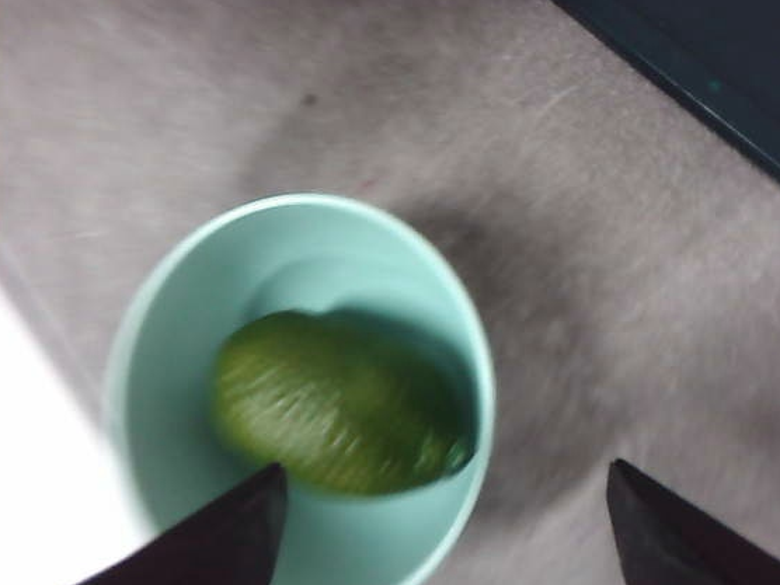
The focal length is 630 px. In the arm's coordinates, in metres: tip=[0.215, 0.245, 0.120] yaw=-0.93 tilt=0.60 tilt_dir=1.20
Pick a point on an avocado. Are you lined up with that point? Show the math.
Avocado: pixel (335, 401)
Spot straight below the gripper: (543, 454)
Offset right in the image ≈ -0.052 m
Offset up in the image ≈ 0.016 m
Image right, in the arm's axes = (cos(yaw), sin(yaw)) = (cos(-0.93), sin(-0.93)) = (0.598, -0.802)
Image up, in the arm's axes = (-sin(yaw), cos(yaw)) = (0.802, 0.598)
Move = offset right · image right + offset up · image up = -0.052 · (0.598, -0.802) + 0.016 · (0.802, 0.598) = (-0.018, 0.051) m
New position = tip + move = (0.215, 0.245) + (-0.018, 0.051) = (0.197, 0.296) m
Length of the move = √((-0.018)² + 0.051²) = 0.054 m
Lined up (within 0.02 m)? 0.054 ≥ 0.02, so no
